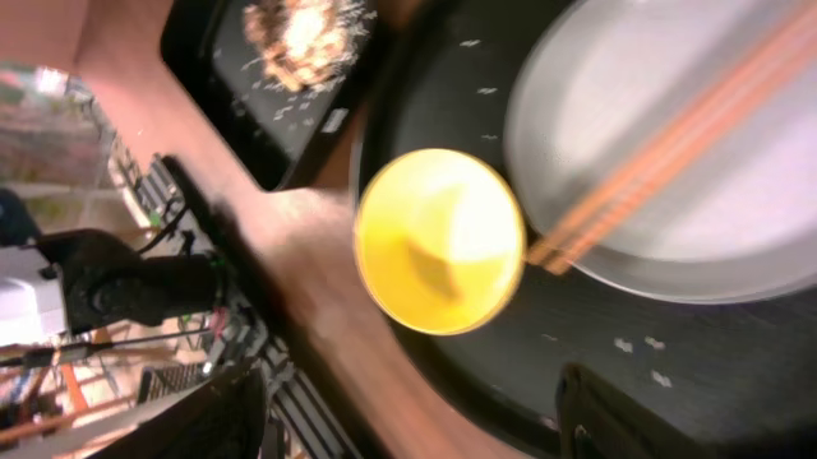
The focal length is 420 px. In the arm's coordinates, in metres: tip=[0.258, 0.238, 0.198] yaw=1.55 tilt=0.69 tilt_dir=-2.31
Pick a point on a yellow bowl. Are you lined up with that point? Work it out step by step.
Yellow bowl: at (438, 225)
Spot straight below the gripper: (573, 285)
Offset right in the picture ~ -0.096 m
Offset up in the picture ~ 0.039 m
Picture right, in the arm's axes = (cos(yaw), sin(yaw)) = (cos(1.55), sin(1.55)) = (0.021, 1.000)
Picture up, in the arm's axes = (-sin(yaw), cos(yaw)) = (-1.000, 0.021)
Move = offset right * picture right + offset up * picture up = -0.096 * (0.021, 1.000) + 0.039 * (-1.000, 0.021) = (-0.041, -0.095) m
Target = tip + move = (0.258, 0.238) + (-0.041, -0.095) = (0.217, 0.143) m
Distance to move = sqrt((-0.041)**2 + (-0.095)**2) = 0.103 m
Lined up (within 0.02 m)? 0.103 >= 0.02, so no
